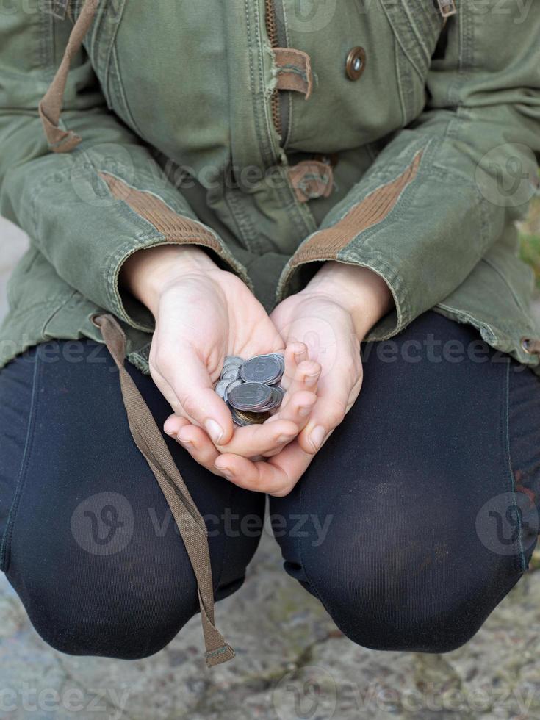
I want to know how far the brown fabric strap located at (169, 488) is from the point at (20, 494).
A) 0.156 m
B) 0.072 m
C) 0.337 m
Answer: B
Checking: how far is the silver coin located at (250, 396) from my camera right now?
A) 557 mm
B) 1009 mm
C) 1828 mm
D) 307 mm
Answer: A
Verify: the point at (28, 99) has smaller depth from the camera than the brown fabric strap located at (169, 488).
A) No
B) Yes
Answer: A
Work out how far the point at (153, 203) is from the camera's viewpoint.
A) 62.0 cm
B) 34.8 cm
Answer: A
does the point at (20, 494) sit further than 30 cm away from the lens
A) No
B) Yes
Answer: B
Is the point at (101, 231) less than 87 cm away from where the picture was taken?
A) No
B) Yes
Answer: B
